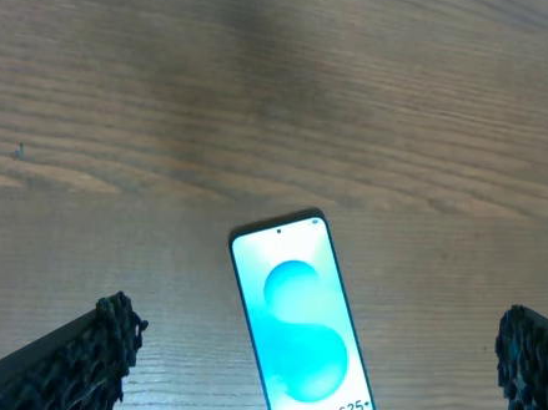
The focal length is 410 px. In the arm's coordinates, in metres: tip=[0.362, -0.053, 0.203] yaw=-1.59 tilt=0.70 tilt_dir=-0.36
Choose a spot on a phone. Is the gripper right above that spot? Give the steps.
Phone: at (312, 374)
Going straight down, the gripper lands at: (235, 286)
Offset right in the image ≈ 0.057 m
Offset up in the image ≈ -0.061 m
Image right, in the arm's axes = (cos(yaw), sin(yaw)) = (cos(-1.59), sin(-1.59)) = (-0.019, -1.000)
Image up, in the arm's axes = (-sin(yaw), cos(yaw)) = (1.000, -0.019)
Move = offset right × image right + offset up × image up = 0.057 × (-0.019, -1.000) + (-0.061) × (1.000, -0.019) = (-0.062, -0.056) m
New position = tip + move = (0.362, -0.053) + (-0.062, -0.056) = (0.300, -0.109) m
Distance to move = √((-0.062)² + (-0.056)²) = 0.084 m
Lined up (within 0.02 m)? 0.084 ≥ 0.02, so no
